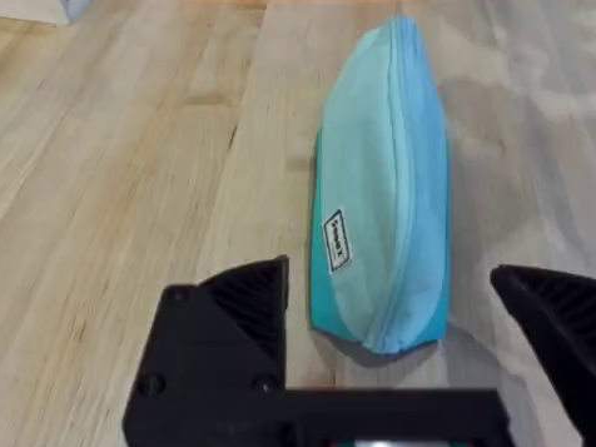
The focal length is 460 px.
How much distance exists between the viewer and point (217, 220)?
0.309 metres

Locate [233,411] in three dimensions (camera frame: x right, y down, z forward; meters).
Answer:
(-0.014, 0.040, 0.097)

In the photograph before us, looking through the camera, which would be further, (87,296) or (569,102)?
(569,102)

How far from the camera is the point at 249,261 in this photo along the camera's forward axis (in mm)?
290

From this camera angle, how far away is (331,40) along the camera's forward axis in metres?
0.434

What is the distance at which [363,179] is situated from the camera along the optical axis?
234 millimetres

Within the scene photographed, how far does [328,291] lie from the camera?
0.808ft

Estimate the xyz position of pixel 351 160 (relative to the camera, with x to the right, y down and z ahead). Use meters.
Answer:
(0.029, -0.034, 0.252)

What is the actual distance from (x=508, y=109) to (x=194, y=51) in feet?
0.919

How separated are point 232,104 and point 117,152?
100 mm

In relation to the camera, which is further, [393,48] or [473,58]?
[473,58]

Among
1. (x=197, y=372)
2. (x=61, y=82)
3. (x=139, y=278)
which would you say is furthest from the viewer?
(x=61, y=82)

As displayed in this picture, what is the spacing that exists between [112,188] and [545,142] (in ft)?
1.096

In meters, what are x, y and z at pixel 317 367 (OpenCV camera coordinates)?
(0.011, 0.080, 0.254)

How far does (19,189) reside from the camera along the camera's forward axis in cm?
31.9

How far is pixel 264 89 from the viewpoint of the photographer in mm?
390

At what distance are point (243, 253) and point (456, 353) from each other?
0.464 feet

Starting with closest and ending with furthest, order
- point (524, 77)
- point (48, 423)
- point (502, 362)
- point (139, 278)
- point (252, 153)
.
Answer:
point (48, 423) → point (502, 362) → point (139, 278) → point (252, 153) → point (524, 77)

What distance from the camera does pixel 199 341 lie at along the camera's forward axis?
119 millimetres

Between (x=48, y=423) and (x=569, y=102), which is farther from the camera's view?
(x=569, y=102)

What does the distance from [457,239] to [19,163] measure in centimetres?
31.8

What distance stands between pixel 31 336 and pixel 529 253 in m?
0.311

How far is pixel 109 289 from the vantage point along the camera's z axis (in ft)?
0.908
